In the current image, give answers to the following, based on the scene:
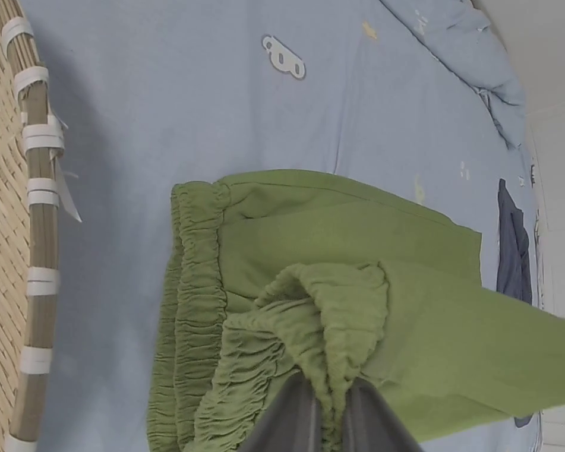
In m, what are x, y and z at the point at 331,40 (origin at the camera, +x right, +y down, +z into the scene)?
(0.050, -0.212, 0.312)

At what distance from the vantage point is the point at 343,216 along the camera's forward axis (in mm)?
256

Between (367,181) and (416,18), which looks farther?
(416,18)

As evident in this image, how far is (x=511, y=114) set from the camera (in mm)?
711

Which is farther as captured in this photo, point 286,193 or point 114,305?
point 286,193

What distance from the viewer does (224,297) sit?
6.80 inches

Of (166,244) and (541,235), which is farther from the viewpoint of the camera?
(541,235)

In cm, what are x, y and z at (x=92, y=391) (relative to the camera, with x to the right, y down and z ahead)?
(-10.6, 9.0, 14.5)

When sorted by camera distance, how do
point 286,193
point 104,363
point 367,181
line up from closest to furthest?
point 104,363, point 286,193, point 367,181

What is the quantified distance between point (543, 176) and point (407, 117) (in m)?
0.98

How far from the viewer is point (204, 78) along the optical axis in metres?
0.21

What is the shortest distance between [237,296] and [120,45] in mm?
181

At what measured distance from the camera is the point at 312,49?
0.952 feet

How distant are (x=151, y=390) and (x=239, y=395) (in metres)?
0.07

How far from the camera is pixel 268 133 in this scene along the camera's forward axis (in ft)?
0.80

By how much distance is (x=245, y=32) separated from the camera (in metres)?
0.24

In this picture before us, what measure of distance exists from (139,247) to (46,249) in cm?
8.7

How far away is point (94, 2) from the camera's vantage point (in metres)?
0.17

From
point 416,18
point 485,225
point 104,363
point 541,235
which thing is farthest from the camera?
point 541,235

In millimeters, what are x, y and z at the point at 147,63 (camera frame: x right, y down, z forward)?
(-95, -109, 189)

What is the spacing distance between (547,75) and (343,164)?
1.52 meters

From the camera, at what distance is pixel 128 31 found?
0.18 meters

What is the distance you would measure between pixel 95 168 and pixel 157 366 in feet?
0.38
